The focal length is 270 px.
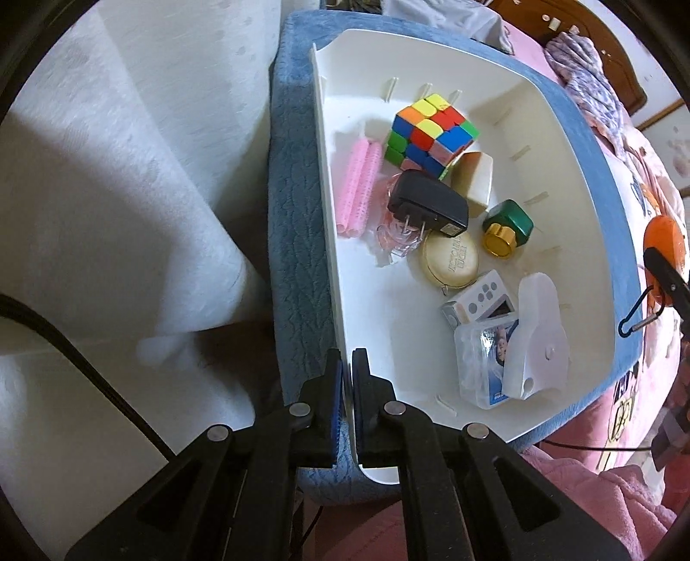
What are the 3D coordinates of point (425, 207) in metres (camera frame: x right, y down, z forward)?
(0.057, -0.058, 0.179)

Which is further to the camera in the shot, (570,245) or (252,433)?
(570,245)

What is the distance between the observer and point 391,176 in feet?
0.72

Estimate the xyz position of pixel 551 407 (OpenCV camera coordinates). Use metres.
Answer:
(0.161, 0.093, 0.146)

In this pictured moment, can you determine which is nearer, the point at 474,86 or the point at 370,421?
the point at 370,421

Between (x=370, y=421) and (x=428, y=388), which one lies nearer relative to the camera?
(x=370, y=421)

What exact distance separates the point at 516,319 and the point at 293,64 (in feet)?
1.25

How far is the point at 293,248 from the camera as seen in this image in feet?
0.70

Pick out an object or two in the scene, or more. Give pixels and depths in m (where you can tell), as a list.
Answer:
- black charger [429, 207]: 0.179 m
- green-capped bottle [509, 229]: 0.194 m
- colour cube [431, 130]
- white plastic bin [574, 181]
- orange case [664, 242]

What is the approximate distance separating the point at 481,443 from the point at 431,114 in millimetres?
242

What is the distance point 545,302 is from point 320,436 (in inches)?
6.32

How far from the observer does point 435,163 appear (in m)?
0.20

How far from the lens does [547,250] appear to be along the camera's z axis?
0.20 metres

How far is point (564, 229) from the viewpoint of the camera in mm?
181

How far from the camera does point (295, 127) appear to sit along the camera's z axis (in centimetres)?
23.2

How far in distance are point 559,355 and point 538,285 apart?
0.06 meters

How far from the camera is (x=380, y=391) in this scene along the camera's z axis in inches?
3.32

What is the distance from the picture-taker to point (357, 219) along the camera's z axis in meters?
0.20
